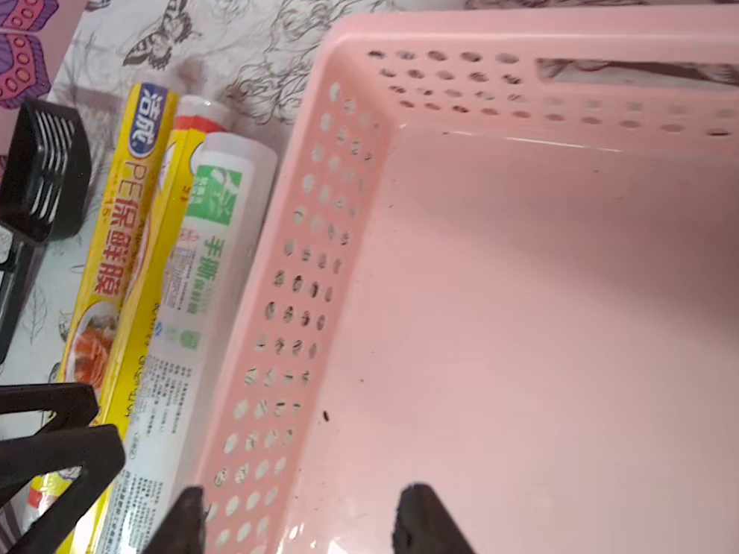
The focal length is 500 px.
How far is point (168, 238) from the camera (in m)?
0.30
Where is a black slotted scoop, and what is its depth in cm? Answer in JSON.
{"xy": [40, 206], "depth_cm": 43.6}
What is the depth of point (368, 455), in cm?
26.3
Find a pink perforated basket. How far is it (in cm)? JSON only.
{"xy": [527, 320], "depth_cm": 23.9}
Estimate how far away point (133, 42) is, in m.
0.46
